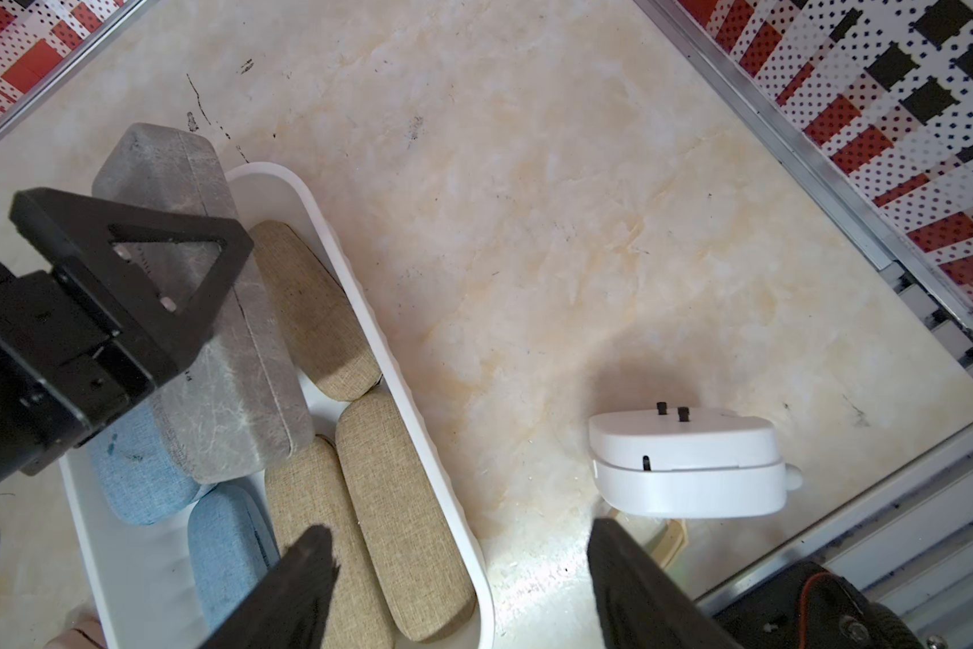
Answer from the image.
If I wanted my jaws lined up with the white plastic tray @ 136,558, how far would I slide sideways?
Options: right: 0.242 m | left: 0.242 m
Answer:
left: 0.242 m
If the hand keeps moving straight where it points, how far until the fingertips are level with the white plastic tray @ 136,558?
Options: 0.060 m | 0.125 m
Answer:
0.125 m
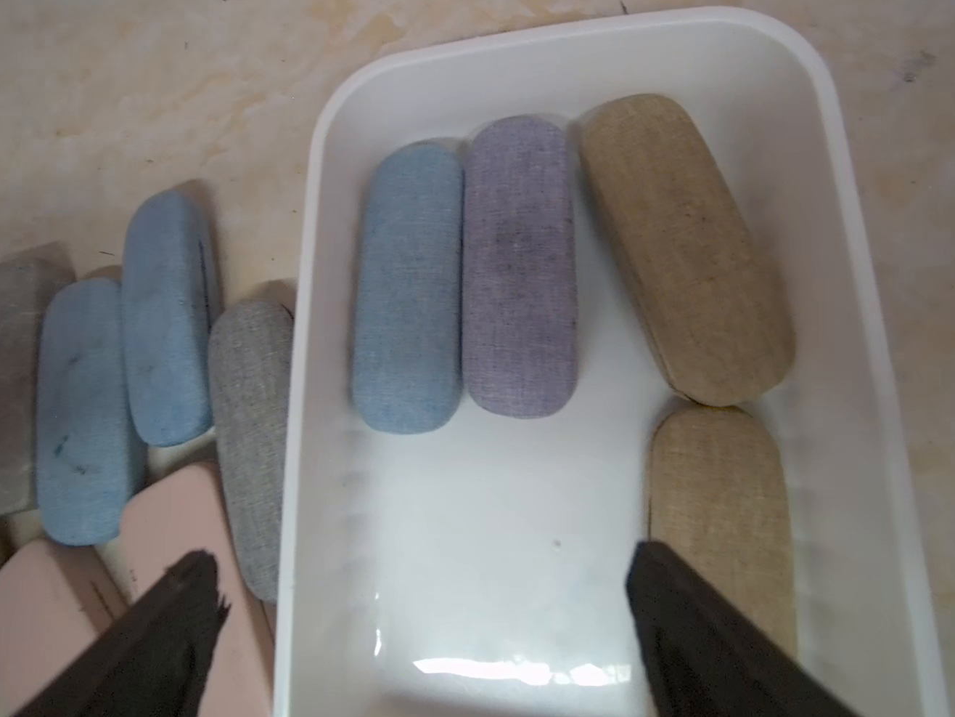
If I wanted my jaws lined up with the blue case @ 167,259, how far would I slide sideways?
Options: right: 0.170 m | left: 0.170 m
Answer:
left: 0.170 m
If the hand keeps moving straight where it points, how far until the fingertips are level with the white tray @ 457,641?
Options: 0.155 m | 0.101 m | 0.066 m
Answer:
0.101 m
